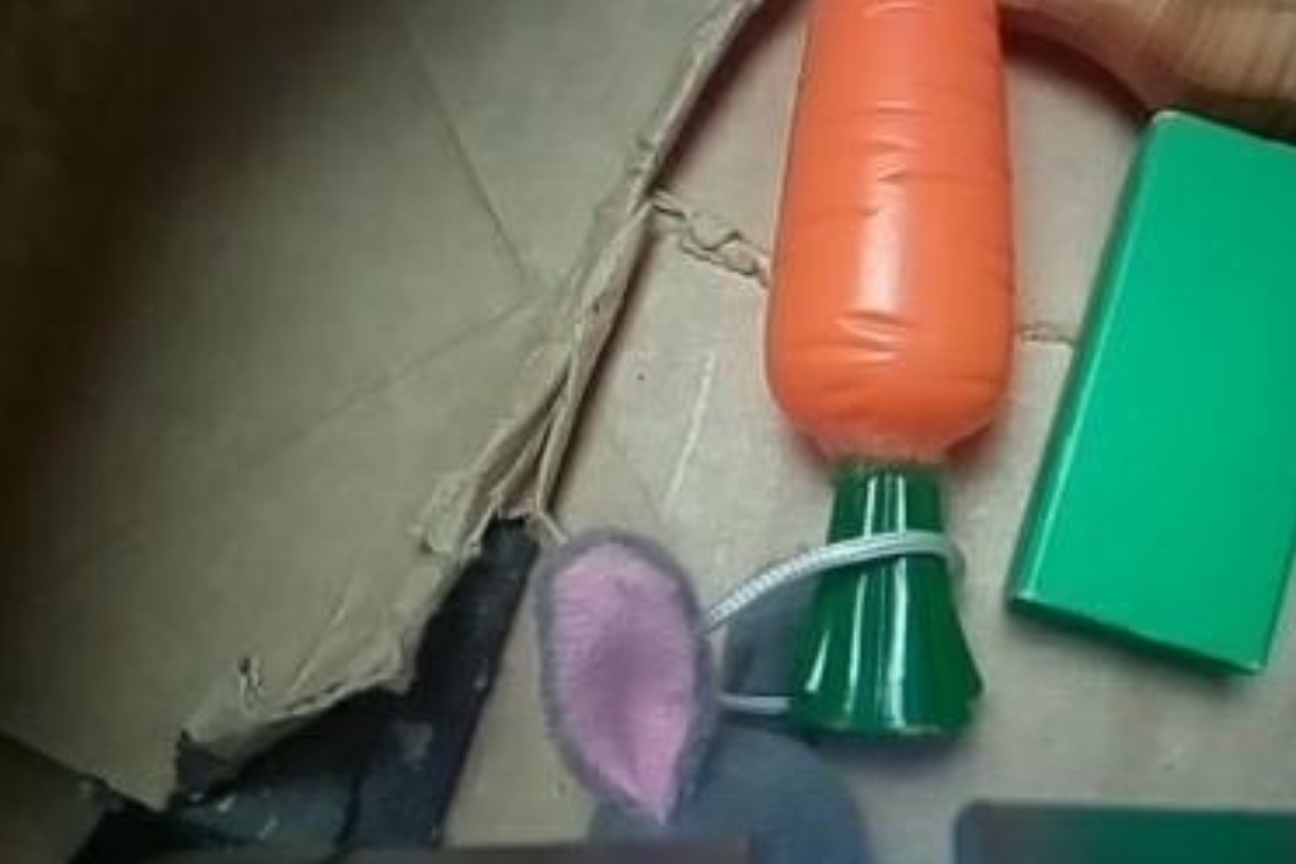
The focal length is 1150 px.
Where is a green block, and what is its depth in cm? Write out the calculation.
Location: (1161, 534)
Edges: (1132, 636), (1278, 145)
Span in pixels = sqrt((1278 - 1132)^2 + (636 - 145)^2) = 512 px
Actual span ≈ 6.2 cm
Distance = focal length * actual span / span in pixels = 1150 * 6.2 / 512 = 13.9 cm
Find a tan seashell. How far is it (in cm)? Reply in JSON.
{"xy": [1290, 12], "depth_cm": 12.9}
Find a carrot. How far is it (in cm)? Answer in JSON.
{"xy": [897, 228], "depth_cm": 12.9}
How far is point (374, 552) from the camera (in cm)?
14.9
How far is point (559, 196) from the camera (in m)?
0.158
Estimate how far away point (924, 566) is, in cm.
13.1
